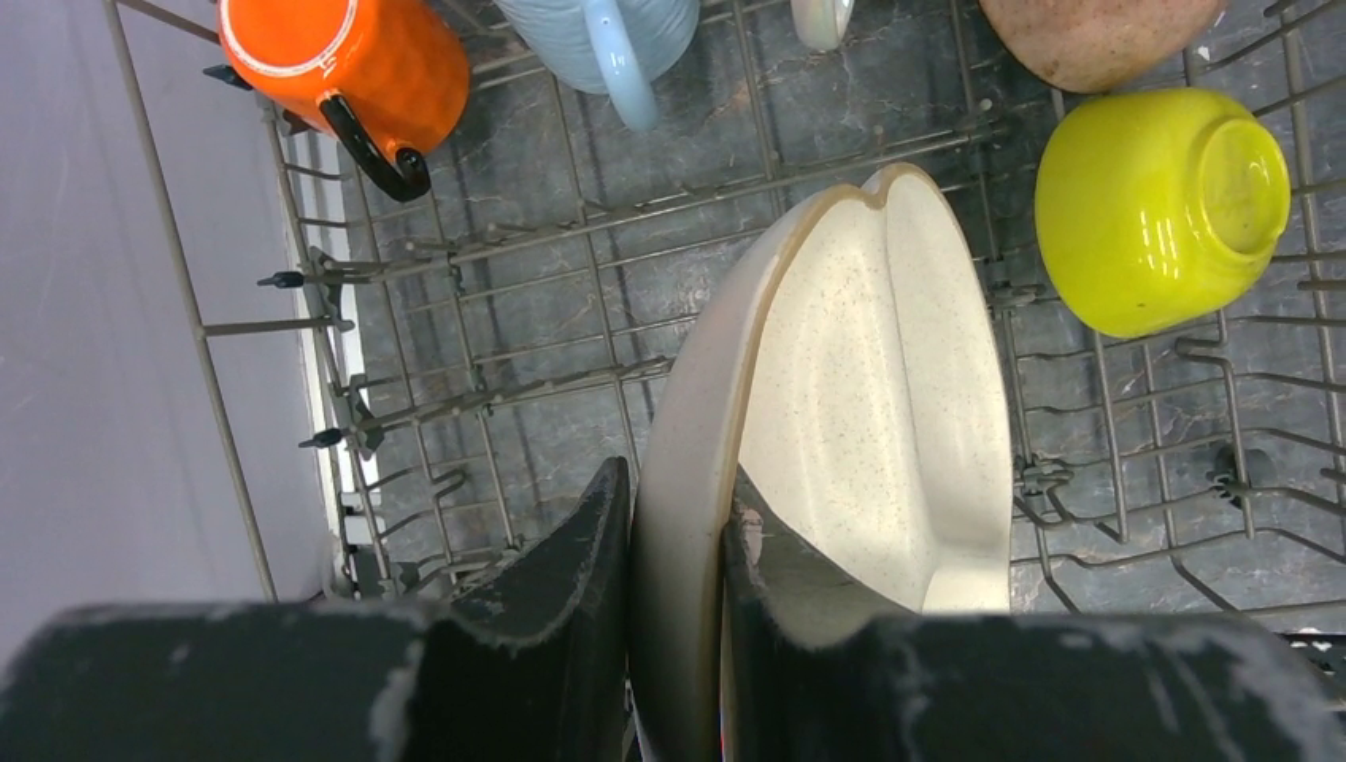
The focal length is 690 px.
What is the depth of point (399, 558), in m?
0.480
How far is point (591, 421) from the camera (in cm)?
44.5
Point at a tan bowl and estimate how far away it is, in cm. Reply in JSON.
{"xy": [1086, 43], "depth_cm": 27.3}
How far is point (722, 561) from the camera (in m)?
0.088
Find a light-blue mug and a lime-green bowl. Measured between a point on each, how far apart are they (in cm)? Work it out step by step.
Light-blue mug: pixel (586, 35), depth ≈ 30.5 cm
Lime-green bowl: pixel (1161, 205), depth ≈ 26.8 cm
Offset in the image plane ≈ 24.7 cm
Depth offset = 30.5 − 26.8 = 3.7 cm
Total distance = √(offset in the image plane² + depth offset²) = √(24.7² + 3.7²) = 25.0 cm
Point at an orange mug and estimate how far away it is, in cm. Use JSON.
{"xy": [357, 62], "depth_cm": 30.6}
